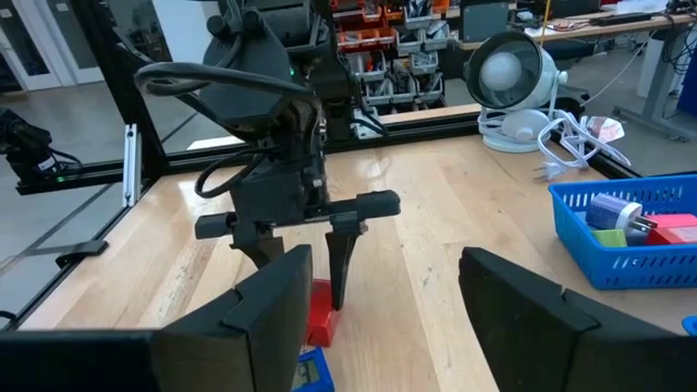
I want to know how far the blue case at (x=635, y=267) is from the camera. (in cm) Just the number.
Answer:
29.5
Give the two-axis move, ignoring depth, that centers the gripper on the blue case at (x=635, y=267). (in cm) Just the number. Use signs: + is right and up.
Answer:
23.0, -10.5
